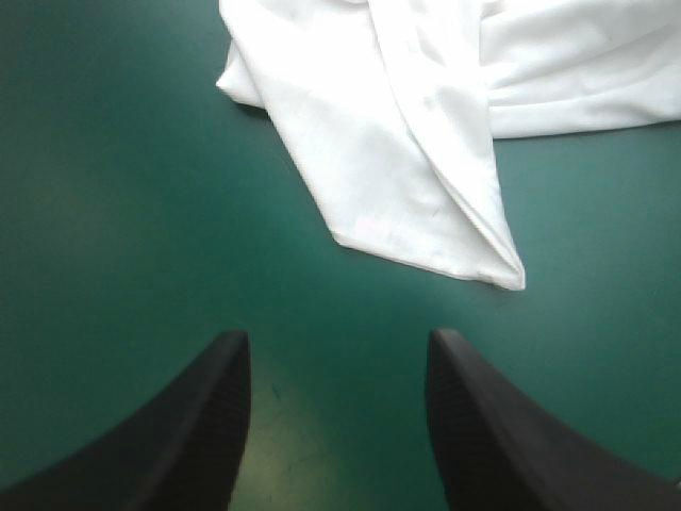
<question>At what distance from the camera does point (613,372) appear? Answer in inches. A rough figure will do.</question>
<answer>11 in.</answer>
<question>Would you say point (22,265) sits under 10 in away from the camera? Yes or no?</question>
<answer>No</answer>
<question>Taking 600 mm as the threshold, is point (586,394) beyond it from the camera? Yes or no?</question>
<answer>No</answer>
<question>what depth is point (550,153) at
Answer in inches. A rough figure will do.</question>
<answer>12 in or so.</answer>
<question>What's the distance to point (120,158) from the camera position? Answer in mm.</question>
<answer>That's 336 mm.</answer>
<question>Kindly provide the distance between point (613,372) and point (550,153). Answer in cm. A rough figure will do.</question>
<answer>That's roughly 12 cm.</answer>
